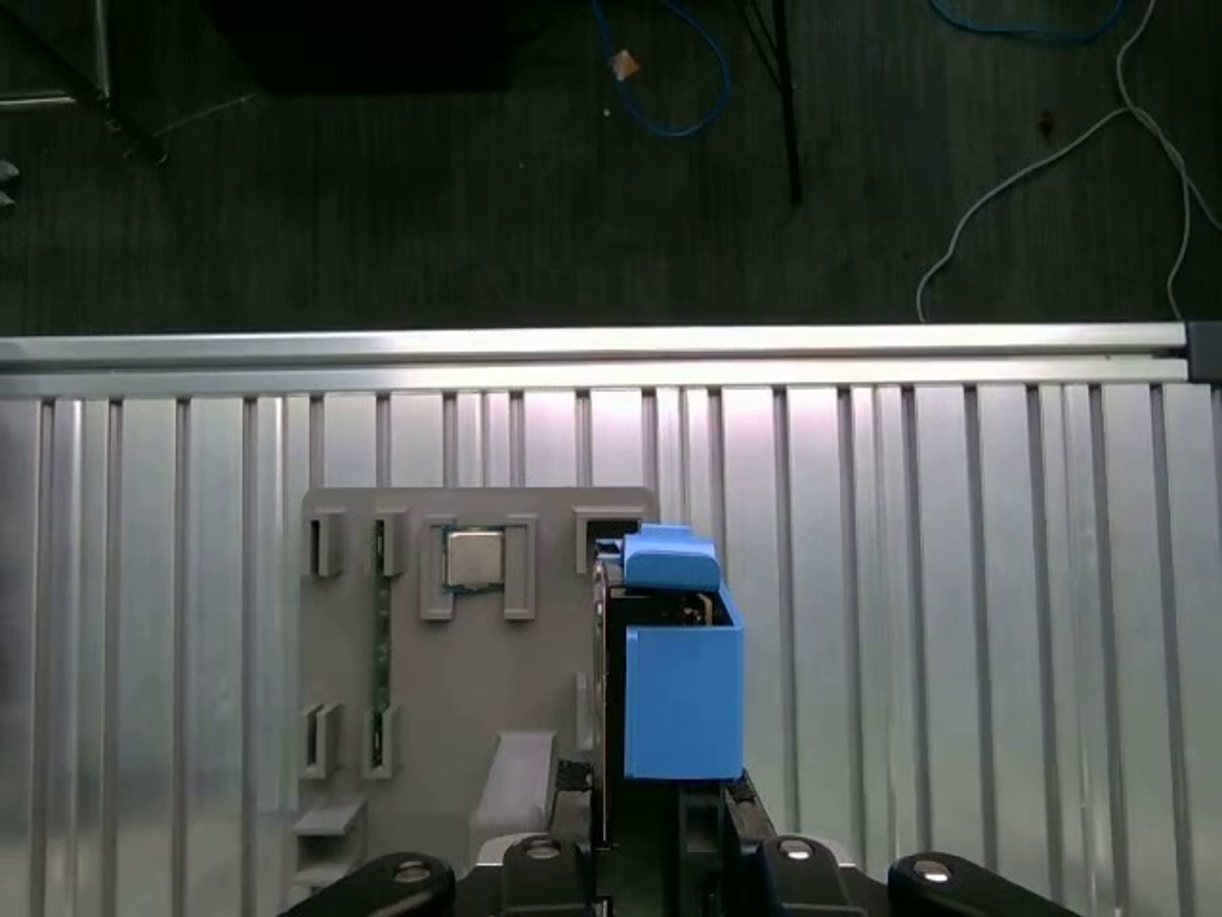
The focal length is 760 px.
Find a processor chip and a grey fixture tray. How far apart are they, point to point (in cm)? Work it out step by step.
Processor chip: at (480, 556), depth ≈ 42.7 cm
Grey fixture tray: at (480, 669), depth ≈ 43.2 cm
Offset in the image plane ≈ 6.5 cm
Depth offset = 43.2 − 42.7 = 0.5 cm
Distance = √(offset in the image plane² + depth offset²) = √(6.5² + 0.5²) = 6.5 cm
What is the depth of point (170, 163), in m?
1.252
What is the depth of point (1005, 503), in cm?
45.6
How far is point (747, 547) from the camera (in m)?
0.449
